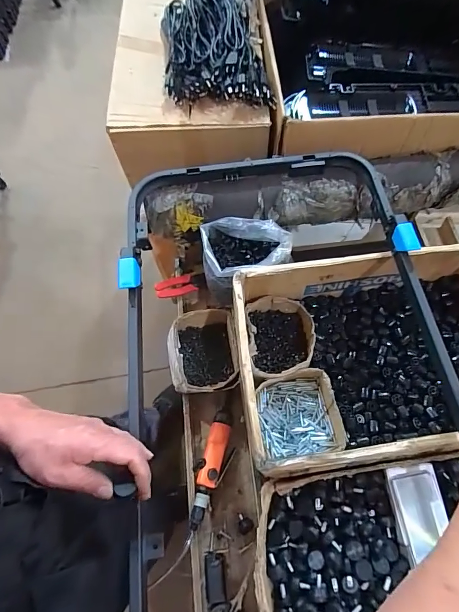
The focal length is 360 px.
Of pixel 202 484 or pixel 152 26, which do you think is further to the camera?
pixel 152 26

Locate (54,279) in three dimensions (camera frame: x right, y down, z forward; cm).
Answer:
(-80.5, -12.5, 173.6)

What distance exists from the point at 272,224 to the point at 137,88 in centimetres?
44.5

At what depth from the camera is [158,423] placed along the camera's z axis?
4.222 feet

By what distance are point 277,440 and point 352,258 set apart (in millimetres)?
366

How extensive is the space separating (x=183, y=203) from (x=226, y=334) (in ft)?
0.97

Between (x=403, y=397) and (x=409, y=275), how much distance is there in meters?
0.25

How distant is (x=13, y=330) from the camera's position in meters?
1.60

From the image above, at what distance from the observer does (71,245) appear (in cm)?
182.7

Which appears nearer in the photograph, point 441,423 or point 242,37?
point 441,423

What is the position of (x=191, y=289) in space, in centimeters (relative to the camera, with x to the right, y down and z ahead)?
(-8.9, -4.1, 86.6)

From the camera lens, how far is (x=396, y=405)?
0.67m

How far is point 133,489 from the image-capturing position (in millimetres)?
448

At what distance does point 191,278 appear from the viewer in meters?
0.88

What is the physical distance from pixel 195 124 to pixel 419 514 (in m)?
0.83

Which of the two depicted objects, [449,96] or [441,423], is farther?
[449,96]

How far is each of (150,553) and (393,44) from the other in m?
1.18

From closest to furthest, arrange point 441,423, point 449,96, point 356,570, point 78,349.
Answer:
point 356,570
point 441,423
point 449,96
point 78,349

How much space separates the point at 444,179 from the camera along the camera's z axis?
742mm

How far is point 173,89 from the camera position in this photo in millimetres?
780

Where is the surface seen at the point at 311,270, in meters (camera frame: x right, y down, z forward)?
(0.159, -0.068, 0.674)

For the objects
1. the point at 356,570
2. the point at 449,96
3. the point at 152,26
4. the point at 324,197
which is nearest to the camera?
the point at 356,570

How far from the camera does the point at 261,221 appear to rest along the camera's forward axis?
0.73 m
